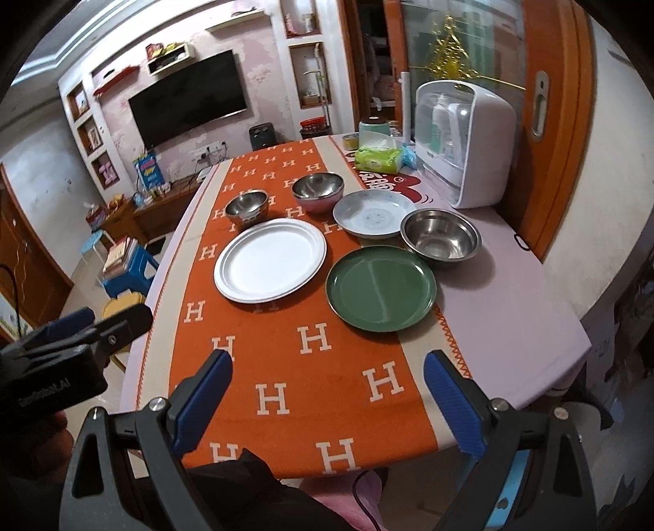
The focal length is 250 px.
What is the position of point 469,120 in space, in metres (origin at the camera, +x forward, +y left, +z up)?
(0.357, -0.276, 0.315)

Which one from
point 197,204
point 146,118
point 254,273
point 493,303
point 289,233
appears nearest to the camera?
point 493,303

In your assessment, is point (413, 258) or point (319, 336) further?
point (413, 258)

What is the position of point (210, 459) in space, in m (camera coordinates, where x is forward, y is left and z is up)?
(0.246, 0.159, -0.241)

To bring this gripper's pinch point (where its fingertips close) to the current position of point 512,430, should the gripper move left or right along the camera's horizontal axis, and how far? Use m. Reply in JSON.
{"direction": "right", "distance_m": 0.061}

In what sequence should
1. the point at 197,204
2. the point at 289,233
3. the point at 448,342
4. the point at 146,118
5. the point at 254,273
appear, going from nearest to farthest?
1. the point at 448,342
2. the point at 254,273
3. the point at 289,233
4. the point at 197,204
5. the point at 146,118

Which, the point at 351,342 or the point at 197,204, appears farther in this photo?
the point at 197,204

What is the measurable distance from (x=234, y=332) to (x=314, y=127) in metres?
1.835

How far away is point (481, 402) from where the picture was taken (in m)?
0.074

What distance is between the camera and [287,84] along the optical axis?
5.185ft

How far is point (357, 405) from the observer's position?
0.286 meters

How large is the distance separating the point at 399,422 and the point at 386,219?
396 millimetres

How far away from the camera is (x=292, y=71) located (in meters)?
1.496

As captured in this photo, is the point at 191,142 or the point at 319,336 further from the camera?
the point at 191,142

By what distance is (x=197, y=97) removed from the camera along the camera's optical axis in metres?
1.498

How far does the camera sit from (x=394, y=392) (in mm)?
290

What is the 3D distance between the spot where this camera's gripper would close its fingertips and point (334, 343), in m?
0.226

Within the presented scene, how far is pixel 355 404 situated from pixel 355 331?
0.351 feet

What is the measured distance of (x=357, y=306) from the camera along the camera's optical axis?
37.9cm

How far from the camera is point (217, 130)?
1830mm

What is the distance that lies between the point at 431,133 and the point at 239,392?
0.715m

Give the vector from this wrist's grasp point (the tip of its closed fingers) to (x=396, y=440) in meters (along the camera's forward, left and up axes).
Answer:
(0.118, -0.080, -0.154)

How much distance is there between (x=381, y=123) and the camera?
670 millimetres

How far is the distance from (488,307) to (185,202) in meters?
2.316

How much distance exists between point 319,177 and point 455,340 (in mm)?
466

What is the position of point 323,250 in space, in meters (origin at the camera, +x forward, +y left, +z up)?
(0.452, 0.008, 0.055)

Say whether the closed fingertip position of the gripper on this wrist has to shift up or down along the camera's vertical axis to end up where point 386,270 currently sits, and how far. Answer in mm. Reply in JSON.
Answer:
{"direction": "up", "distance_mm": 56}
